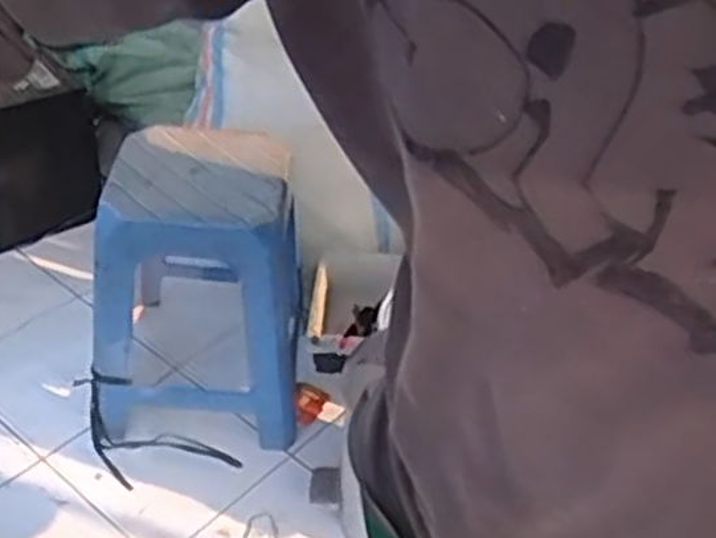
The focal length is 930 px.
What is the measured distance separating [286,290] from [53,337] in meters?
0.530

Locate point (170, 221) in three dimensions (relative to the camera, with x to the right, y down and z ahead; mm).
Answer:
(-294, -73, 1460)

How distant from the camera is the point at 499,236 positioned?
0.303m

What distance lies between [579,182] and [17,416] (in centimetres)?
156.3

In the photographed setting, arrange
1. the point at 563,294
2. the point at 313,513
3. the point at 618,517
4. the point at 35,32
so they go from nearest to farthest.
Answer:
the point at 563,294 → the point at 618,517 → the point at 35,32 → the point at 313,513

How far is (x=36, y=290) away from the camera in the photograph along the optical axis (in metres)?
1.885

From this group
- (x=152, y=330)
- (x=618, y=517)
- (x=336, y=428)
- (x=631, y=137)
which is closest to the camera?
(x=631, y=137)

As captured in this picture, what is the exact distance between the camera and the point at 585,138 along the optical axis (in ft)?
0.848

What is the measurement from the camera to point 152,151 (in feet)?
4.984

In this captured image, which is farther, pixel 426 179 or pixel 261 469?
pixel 261 469

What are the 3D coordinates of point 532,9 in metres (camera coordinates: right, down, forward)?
(0.046, -0.069, 0.248)

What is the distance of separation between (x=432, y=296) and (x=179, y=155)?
1.240 metres

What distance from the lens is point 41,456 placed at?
5.236 ft

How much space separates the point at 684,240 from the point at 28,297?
5.809 ft

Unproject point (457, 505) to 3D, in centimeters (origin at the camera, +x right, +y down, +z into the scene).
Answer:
(4.5, 10.6, 42.1)

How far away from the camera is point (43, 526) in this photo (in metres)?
1.482

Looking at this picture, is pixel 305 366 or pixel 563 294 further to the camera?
pixel 305 366

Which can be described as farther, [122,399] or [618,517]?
[122,399]

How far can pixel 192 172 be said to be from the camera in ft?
5.004

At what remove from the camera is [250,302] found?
1541 mm

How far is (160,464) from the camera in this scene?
160.5 cm

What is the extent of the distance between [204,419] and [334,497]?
275mm

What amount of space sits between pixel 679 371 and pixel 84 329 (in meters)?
1.700
